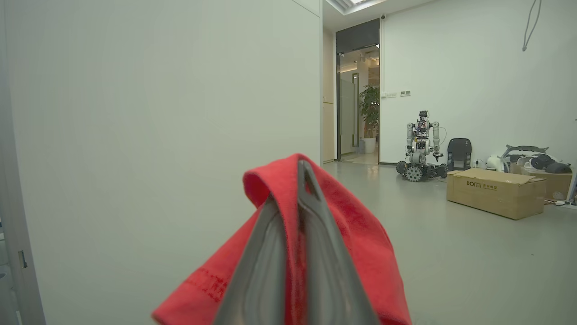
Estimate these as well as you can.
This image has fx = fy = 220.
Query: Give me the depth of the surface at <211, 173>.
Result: Around 67.7 centimeters.
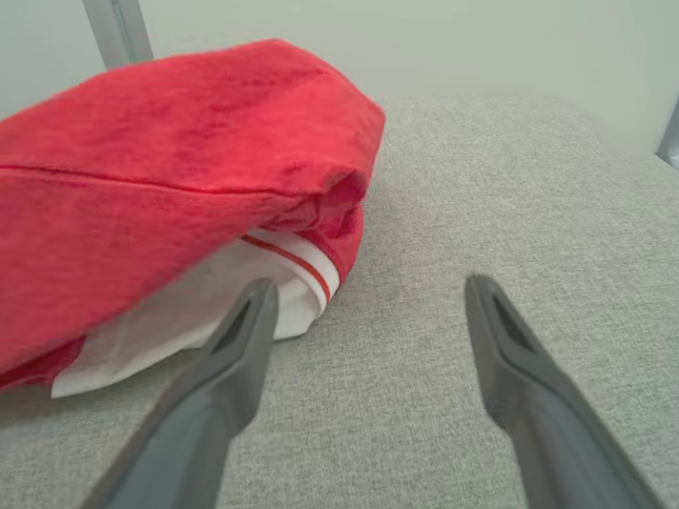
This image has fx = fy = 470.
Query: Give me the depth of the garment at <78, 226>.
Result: Around 15.6 centimeters.
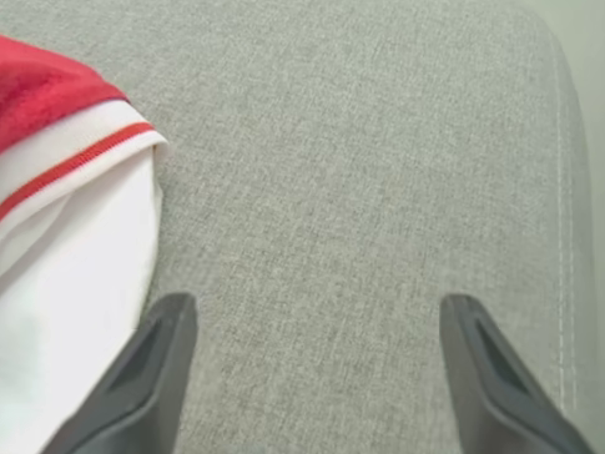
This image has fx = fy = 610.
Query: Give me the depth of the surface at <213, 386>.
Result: Around 15.4 centimeters.
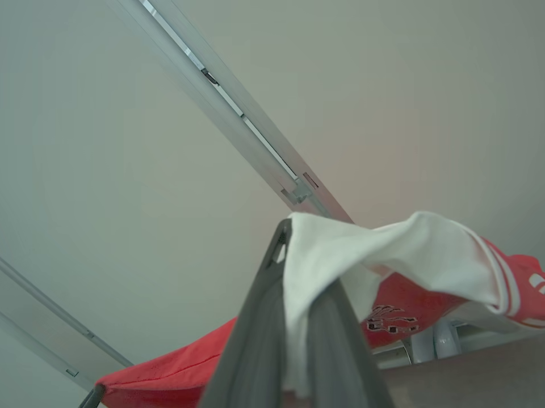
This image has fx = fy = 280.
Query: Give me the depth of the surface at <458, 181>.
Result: Around 41.7 centimeters.
